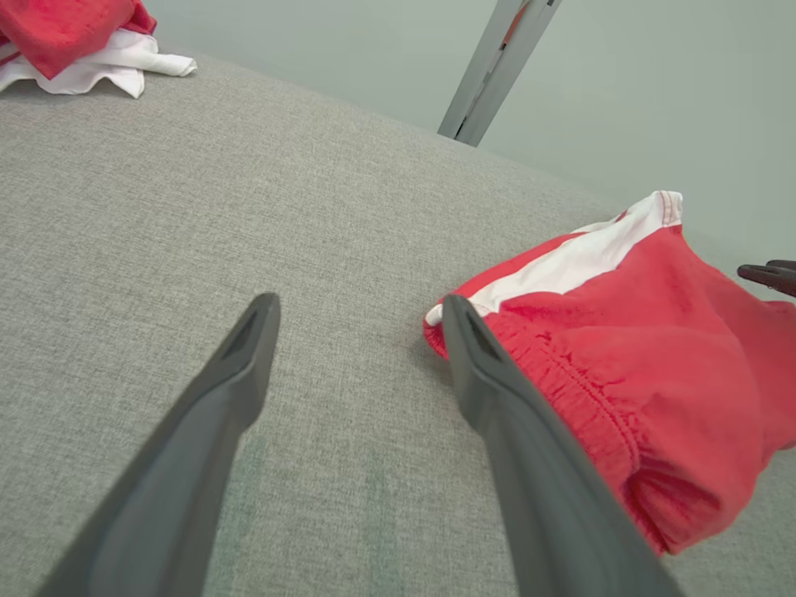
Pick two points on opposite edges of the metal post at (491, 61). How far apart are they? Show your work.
Physical size ≈ 7.9 cm
Opposite edges: (474, 51), (518, 77)
Apparent size = √((518 − 474)² + (77 − 51)²) = 51 px
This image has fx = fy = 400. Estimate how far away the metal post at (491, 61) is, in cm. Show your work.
Depth = focal length × physical size / apparent size = 400 × 7.9 / 51 = 62.0 cm
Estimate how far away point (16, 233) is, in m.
0.177
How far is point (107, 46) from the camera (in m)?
0.275
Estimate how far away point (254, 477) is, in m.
0.145
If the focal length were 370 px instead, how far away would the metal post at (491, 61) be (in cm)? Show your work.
Depth = focal length × physical size / apparent size = 370 × 7.9 / 51 = 57.3 cm
